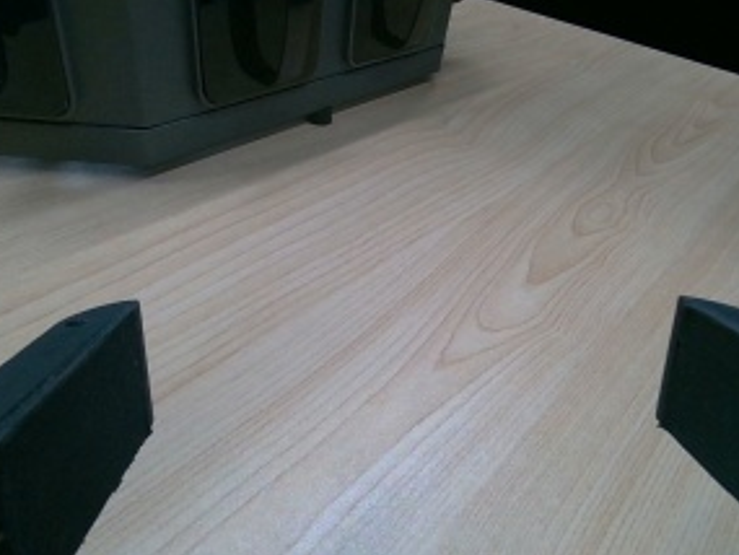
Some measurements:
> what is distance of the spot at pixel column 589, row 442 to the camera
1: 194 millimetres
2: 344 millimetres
1
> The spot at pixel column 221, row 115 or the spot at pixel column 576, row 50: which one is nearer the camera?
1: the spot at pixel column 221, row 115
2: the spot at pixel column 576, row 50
1
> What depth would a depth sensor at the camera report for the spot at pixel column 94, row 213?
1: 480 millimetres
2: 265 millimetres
2
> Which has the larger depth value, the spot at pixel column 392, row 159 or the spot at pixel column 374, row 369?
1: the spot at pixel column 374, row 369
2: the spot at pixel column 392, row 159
2
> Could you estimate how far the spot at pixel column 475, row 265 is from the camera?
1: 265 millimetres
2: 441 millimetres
1
